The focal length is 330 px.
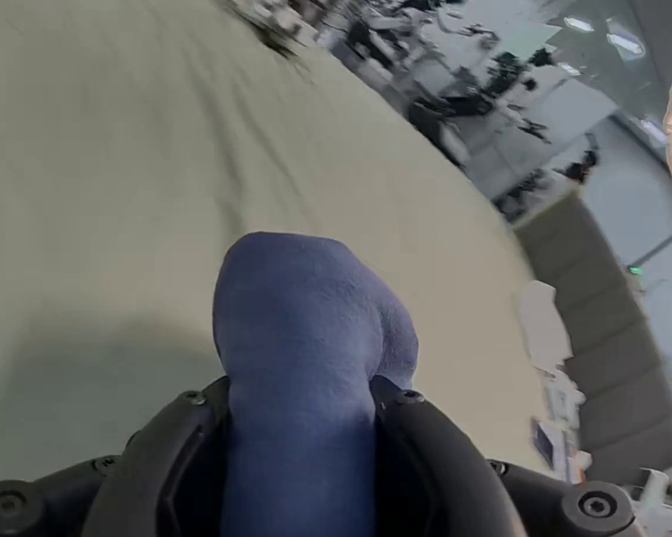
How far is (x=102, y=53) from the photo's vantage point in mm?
258

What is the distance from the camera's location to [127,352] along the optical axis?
0.182 meters

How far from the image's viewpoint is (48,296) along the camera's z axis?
0.512 feet

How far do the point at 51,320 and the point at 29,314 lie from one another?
0.015 metres

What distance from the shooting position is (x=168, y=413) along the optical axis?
0.081m

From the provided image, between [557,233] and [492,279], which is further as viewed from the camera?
[557,233]

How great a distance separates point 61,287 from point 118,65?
27.2 cm

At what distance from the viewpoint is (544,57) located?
2099mm

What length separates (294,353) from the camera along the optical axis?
98mm

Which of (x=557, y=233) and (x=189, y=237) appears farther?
(x=557, y=233)

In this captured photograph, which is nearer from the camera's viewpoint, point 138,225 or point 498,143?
point 138,225

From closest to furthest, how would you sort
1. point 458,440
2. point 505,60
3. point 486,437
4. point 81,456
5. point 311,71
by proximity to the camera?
1. point 458,440
2. point 81,456
3. point 486,437
4. point 311,71
5. point 505,60

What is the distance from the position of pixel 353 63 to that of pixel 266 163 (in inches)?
138.32

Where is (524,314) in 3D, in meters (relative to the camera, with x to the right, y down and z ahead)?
(0.495, 0.129, 0.788)

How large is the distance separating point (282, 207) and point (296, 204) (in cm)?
2.5

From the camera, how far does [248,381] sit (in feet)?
0.309

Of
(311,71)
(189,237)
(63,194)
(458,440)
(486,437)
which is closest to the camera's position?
(458,440)

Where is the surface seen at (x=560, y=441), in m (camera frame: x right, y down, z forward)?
(0.582, 0.456, 0.665)

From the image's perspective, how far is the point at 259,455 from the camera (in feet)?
0.257

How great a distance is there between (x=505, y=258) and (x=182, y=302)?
1.033 meters

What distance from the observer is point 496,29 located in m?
4.344

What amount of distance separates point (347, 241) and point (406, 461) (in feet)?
1.138

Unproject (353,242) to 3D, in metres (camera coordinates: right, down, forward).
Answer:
(0.023, -0.033, 0.424)
